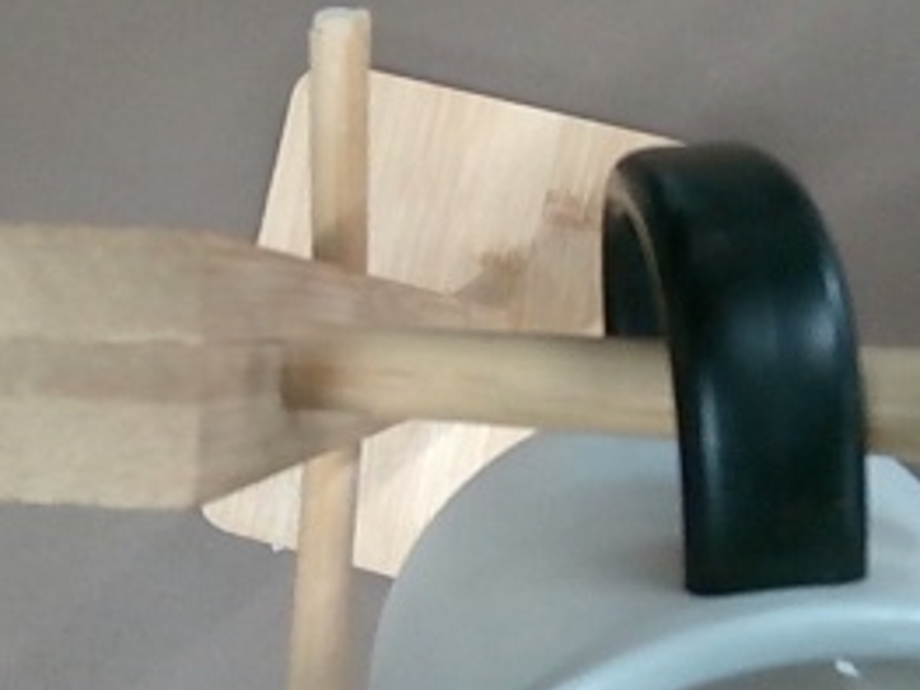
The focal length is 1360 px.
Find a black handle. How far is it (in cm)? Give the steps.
Location: (725, 271)
Endpoints: (708, 145), (763, 586)
Apparent span = √((763 − 708)² + (586 − 145)²) = 444 px
Real span ≈ 4.2 cm
Depth = focal length × real span / apparent span = 1360 × 4.2 / 444 = 12.9 cm
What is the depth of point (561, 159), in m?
0.441
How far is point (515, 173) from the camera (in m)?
0.443
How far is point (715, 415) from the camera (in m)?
0.116
